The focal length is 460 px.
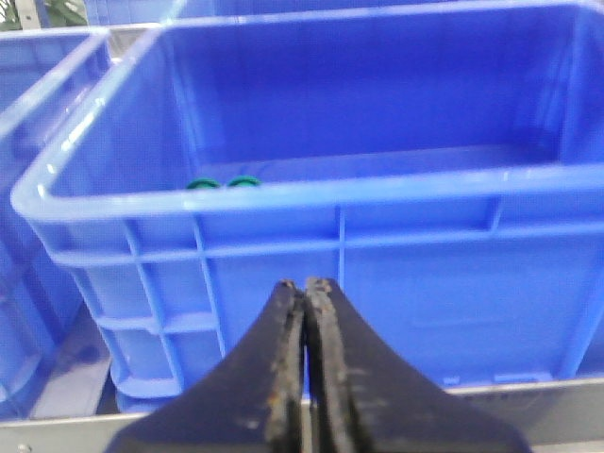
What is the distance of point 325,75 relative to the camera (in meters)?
0.481

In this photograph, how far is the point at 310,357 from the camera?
0.104 metres

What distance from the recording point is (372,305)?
0.800ft

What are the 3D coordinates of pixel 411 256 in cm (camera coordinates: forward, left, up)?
(22.3, -5.2, -2.4)

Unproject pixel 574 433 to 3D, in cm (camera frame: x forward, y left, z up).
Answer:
(26.6, -15.5, -13.0)

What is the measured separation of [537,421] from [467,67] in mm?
346

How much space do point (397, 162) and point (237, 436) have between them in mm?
489

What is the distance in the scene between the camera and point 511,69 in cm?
48.8

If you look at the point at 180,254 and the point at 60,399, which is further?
the point at 60,399

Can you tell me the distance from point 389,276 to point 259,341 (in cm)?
15.6

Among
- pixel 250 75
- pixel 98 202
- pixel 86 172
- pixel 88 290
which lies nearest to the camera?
pixel 98 202

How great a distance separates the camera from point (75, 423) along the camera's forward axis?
0.270m

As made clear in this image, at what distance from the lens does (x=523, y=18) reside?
45.8cm

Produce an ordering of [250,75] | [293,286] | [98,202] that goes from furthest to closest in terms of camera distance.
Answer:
[250,75]
[98,202]
[293,286]

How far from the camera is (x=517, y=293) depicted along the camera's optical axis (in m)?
0.243

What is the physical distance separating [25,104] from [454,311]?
0.289m

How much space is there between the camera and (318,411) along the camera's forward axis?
87 mm

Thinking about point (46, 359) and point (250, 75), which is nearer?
point (46, 359)

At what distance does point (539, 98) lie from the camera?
508mm

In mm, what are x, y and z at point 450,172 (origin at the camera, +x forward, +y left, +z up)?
(503, -160, 36)

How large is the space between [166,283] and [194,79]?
0.307 meters

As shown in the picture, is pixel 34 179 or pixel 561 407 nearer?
pixel 34 179

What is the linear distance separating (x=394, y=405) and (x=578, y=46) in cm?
50.6
